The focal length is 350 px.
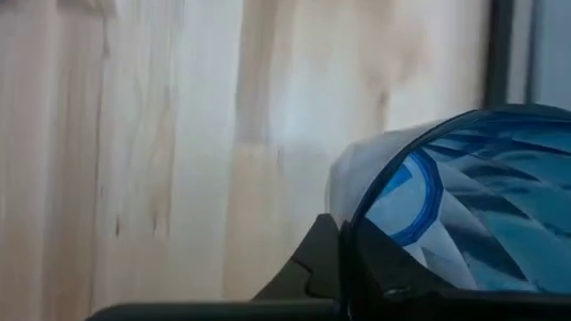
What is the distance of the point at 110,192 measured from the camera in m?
0.270

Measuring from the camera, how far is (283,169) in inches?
11.64

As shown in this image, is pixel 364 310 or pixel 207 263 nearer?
pixel 364 310

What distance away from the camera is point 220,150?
28.5cm

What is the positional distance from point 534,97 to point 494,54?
0.065m

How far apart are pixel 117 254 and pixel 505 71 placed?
0.377 m

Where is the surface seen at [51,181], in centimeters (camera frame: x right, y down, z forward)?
(-17.2, 1.6, 26.2)

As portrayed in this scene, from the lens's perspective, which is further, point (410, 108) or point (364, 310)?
point (410, 108)

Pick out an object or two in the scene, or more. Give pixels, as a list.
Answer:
- blue cup (490, 204)

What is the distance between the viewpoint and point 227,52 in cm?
28.4

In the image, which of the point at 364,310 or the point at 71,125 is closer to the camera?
the point at 364,310

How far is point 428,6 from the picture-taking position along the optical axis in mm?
318

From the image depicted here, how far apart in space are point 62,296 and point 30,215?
0.065 meters

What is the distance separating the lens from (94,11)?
0.265 m

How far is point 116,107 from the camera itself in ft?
0.883

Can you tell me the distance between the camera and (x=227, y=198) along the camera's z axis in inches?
11.31

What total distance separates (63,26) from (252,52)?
13.8 cm

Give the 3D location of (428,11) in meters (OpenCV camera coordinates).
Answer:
(0.132, -0.138, 0.318)
